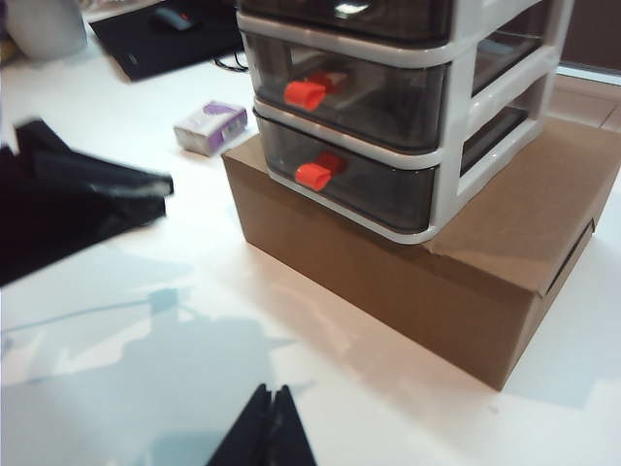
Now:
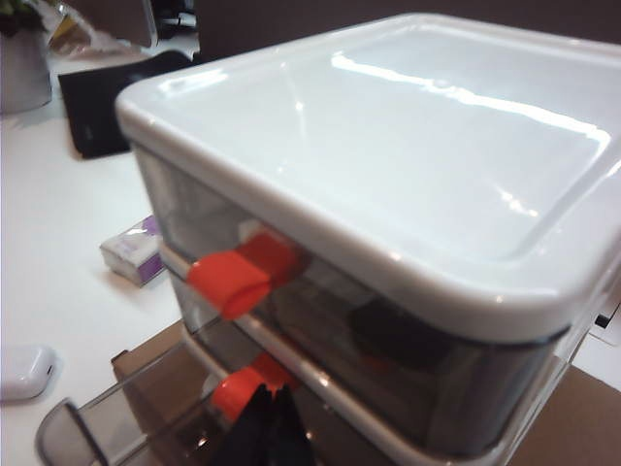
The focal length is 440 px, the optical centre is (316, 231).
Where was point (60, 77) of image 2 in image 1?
[91, 24]
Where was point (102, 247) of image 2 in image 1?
[175, 127]
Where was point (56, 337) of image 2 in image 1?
hidden
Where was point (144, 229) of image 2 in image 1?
[205, 113]
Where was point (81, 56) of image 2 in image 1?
[103, 7]
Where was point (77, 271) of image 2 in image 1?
[157, 153]
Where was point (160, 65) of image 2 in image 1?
[179, 1]
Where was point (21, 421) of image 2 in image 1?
[148, 239]
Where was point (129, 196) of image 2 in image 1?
[181, 101]
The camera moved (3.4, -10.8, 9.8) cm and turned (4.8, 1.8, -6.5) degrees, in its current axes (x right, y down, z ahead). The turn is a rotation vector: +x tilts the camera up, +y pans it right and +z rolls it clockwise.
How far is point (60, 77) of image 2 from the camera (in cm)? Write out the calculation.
In image 1: (91, 24)
Lens distortion: small
With the camera's turn undone = (91, 24) rotated by (-4.8, -1.8, 6.5) degrees = (105, 41)
Shift in x = 105 - 60 = 45 px
Pixels from centre = 105 - 316 = -211 px
Depth = (focal length * move right - pixels from centre * move ahead) / shift = (440 * 3.4 - (-211) * 9.8) / 45 = (1496 - (-2067.8)) / 45 = 3563.8 / 45 = 79.2 cm
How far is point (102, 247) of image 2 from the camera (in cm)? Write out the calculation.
In image 1: (175, 127)
Lens distortion: small
With the camera's turn undone = (175, 127) rotated by (-4.8, -1.8, 6.5) degrees = (173, 148)
Shift in y = 148 - 247 = -99 px
Pixels from centre = 148 - 231 = -83 px
Depth = (focal length * move down - pixels from centre * move ahead) / shift = (440 * (-10.8) - (-83) * 9.8) / (-99) = (-4752 - (-813.4)) / (-99) = -3938.6 / (-99) = 39.8 cm
